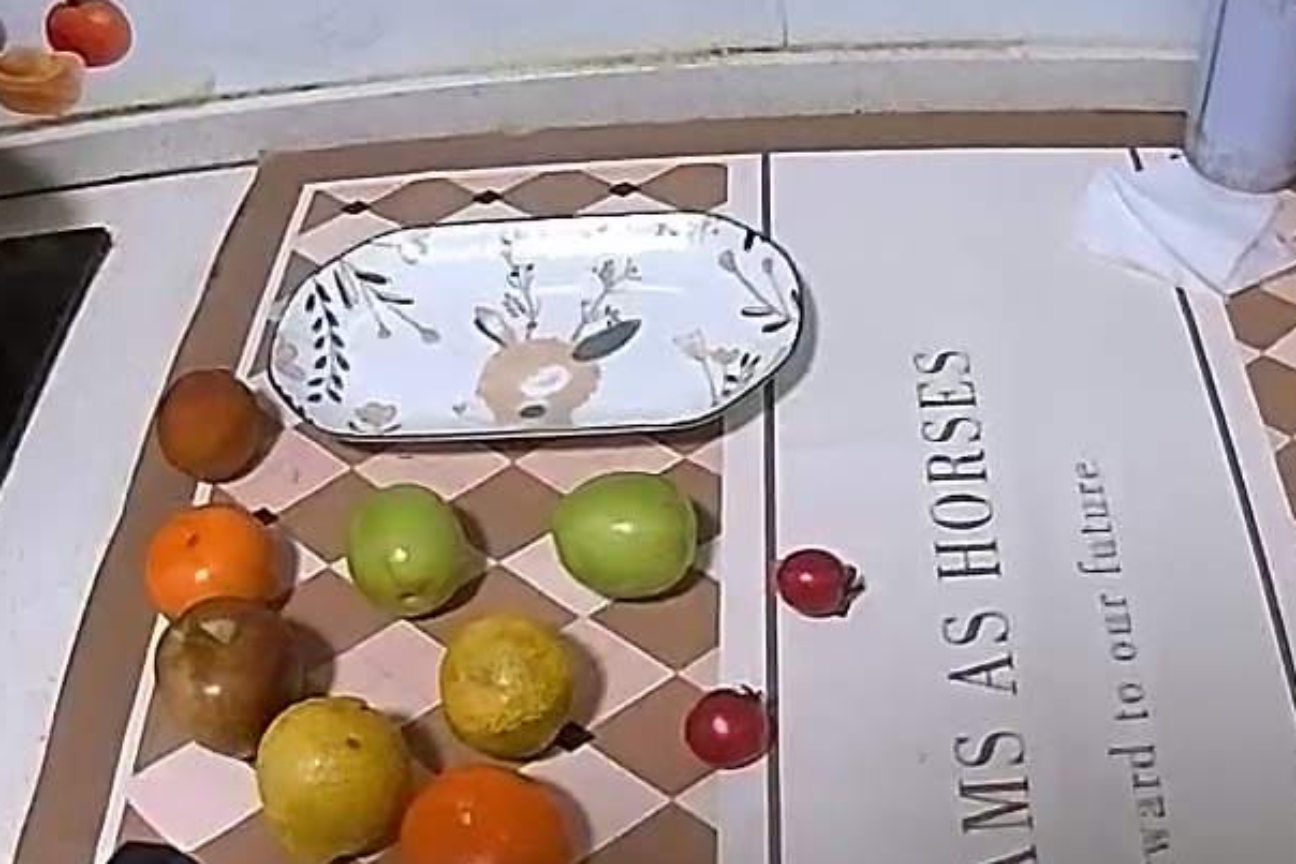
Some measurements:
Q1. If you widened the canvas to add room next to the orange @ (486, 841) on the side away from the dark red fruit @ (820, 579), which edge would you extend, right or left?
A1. left

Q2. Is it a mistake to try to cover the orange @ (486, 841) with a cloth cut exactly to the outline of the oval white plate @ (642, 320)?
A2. no

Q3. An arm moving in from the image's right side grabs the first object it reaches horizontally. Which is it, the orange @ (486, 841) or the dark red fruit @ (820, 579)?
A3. the dark red fruit

